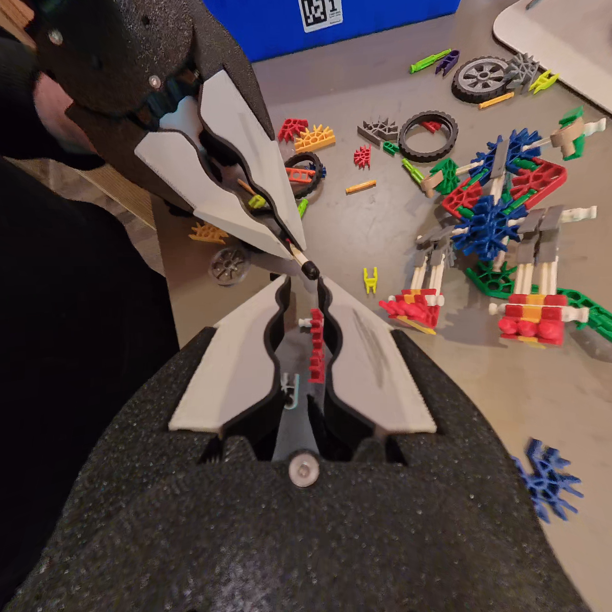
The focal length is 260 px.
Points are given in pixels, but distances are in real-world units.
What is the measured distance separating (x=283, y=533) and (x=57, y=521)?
18.3 centimetres

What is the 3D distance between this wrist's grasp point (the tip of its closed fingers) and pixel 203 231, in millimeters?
139

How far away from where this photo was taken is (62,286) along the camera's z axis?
0.170m

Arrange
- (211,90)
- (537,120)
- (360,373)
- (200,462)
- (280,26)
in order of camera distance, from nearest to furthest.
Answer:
(200,462) → (360,373) → (211,90) → (537,120) → (280,26)

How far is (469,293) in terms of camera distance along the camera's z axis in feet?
0.572

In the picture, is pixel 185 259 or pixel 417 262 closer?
pixel 417 262

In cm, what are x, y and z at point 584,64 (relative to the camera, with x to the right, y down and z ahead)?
(21.7, -18.9, 20.0)

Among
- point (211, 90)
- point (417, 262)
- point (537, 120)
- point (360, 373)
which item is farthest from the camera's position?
point (537, 120)

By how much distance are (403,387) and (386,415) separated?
0.012 metres

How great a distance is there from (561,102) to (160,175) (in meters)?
0.296

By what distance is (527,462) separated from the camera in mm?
140

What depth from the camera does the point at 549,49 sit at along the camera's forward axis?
21.2 cm

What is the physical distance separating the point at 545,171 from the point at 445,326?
4.09 inches

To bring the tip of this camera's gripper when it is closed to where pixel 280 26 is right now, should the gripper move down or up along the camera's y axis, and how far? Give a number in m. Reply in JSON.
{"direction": "up", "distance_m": 0.277}

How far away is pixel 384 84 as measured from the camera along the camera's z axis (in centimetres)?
24.7

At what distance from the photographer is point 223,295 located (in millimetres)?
220

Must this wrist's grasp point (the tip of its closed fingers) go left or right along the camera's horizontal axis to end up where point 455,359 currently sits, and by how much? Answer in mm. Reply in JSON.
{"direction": "right", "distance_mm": 95}

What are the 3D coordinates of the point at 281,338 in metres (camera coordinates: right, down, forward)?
(-0.010, 0.014, 0.110)

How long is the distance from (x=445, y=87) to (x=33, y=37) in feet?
0.927

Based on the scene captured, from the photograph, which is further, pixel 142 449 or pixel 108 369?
pixel 108 369

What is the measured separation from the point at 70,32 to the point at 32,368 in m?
0.168

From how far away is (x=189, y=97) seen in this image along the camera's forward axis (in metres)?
0.149

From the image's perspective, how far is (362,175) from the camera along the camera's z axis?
0.731ft

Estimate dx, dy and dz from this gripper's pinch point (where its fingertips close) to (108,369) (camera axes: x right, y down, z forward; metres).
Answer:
(-0.139, 0.059, 0.028)

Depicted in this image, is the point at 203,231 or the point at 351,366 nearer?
the point at 351,366

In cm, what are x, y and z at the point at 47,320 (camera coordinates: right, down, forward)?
(-15.5, 0.9, 15.4)

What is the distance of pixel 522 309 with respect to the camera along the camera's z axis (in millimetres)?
115
